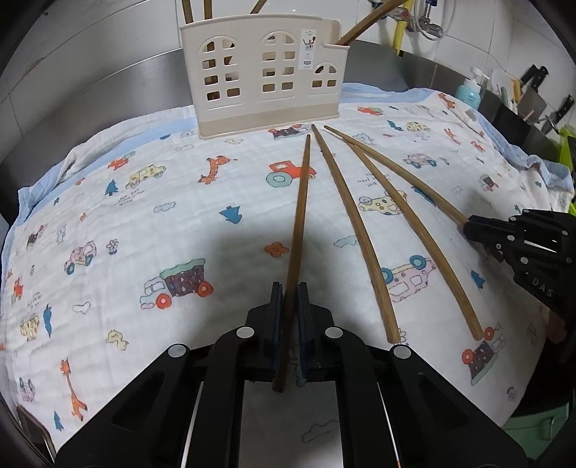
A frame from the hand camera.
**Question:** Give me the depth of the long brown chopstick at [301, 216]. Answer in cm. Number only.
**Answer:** 16.3

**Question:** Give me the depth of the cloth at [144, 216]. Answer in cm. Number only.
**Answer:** 16.0

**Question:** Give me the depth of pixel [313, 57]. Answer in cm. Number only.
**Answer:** 19.1

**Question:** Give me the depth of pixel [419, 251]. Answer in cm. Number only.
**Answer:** 14.8

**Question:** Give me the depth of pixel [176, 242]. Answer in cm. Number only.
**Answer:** 14.7

